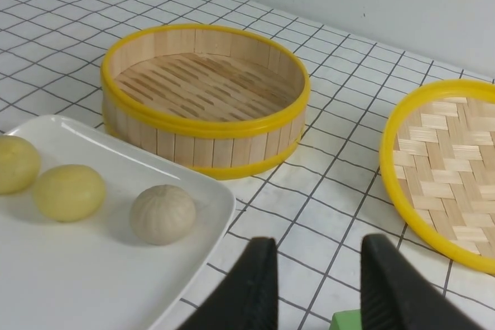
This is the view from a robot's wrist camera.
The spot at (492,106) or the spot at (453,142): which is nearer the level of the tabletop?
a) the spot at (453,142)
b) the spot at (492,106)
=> a
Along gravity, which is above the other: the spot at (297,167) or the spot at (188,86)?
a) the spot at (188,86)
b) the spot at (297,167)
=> a
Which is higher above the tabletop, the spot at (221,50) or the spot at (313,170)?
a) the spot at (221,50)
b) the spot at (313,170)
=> a
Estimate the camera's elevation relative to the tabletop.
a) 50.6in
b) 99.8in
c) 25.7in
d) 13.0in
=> d
